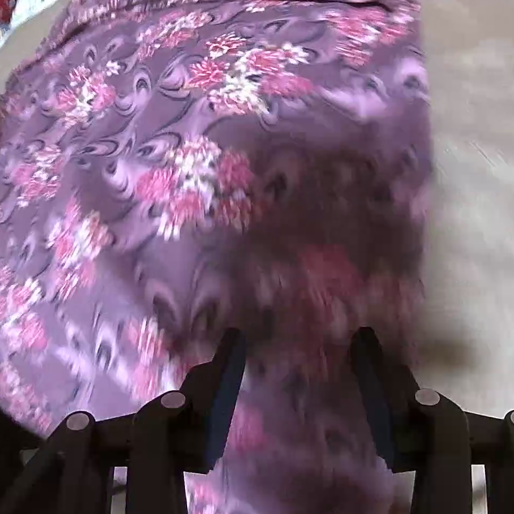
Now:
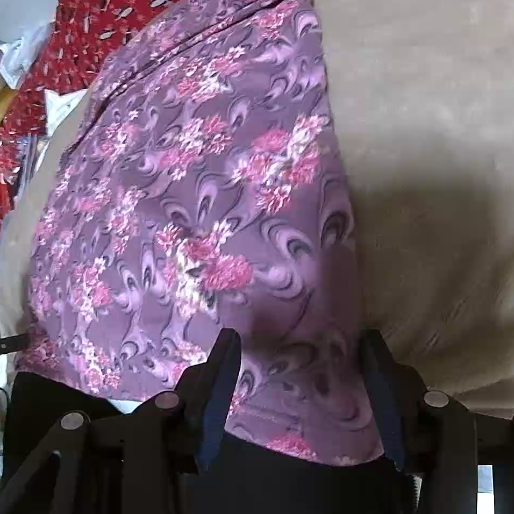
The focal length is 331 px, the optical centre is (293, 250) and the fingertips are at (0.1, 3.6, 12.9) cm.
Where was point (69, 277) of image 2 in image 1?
out of view
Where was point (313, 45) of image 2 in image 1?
[419, 125]
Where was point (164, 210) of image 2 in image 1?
[141, 286]
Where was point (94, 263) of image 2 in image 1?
[26, 283]
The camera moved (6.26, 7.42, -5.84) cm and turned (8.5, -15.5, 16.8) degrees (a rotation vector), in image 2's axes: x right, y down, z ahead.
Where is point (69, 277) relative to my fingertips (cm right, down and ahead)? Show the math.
In image 1: out of view, so can't triangulate
Depth ≈ 25.4 cm
Right of the camera ≈ -20.7 cm
Down from the camera ≈ 2.6 cm
From the fingertips = (right, down, depth) - fingertips = (-20.7, 2.6, 25.4) - (0.1, 3.6, 12.9) = (-20.8, -1.0, 12.5) cm
If I closed now, would that point be between the fingertips? no
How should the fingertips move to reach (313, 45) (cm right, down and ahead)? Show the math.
In image 1: (419, 125)
Lens distortion: noticeable, but triangulation still works here
Without the rotation = (419, 125) rotated by (-8.5, 15.5, -16.8) degrees = (483, 119)
Parallax in x = 483 - 313 = 170 px
Pixels from centre = 483 - 293 = 190 px
Depth = (focal length * move right - pixels from centre * move ahead) / parallax = (331 * 6.26 - 190 * (-5.84)) / 170 = (2072.06 - (-1109.6)) / 170 = 3181.66 / 170 = 18.7 cm
Right of the camera ≈ 1.3 cm
Down from the camera ≈ -13.5 cm
From the fingertips = (right, down, depth) - fingertips = (1.3, -13.5, 18.7) - (0.1, 3.6, 12.9) = (1.2, -17.1, 5.8) cm
If I closed now, would that point be between the fingertips? no
